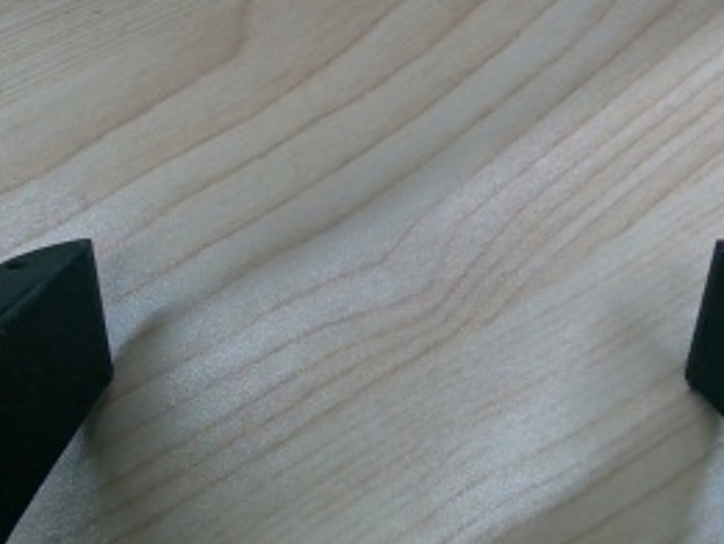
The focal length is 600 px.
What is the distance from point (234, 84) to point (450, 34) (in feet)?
0.145

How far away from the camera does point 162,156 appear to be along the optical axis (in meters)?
0.106

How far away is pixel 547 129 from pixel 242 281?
6.2cm

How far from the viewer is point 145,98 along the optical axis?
4.35 inches

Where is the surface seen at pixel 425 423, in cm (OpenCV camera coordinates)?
(0.9, 2.2, 9.0)

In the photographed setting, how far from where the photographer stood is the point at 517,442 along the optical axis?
3.53 inches

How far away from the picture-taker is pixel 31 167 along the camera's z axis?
0.341ft

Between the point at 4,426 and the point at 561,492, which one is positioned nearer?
the point at 4,426

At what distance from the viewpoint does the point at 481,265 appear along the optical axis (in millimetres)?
101

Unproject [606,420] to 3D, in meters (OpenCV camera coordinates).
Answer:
(0.037, 0.022, 0.092)

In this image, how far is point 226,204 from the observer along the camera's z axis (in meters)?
0.103

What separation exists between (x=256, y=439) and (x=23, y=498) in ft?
0.104

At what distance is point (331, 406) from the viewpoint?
90mm

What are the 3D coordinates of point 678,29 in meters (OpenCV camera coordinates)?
(0.064, -0.050, 0.123)

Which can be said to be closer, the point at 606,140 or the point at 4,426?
the point at 4,426

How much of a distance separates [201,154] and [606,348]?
0.076m

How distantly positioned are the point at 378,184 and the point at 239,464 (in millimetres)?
51

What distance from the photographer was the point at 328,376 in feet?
0.302

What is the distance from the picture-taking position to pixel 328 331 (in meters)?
0.095

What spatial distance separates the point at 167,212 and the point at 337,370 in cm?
4.0
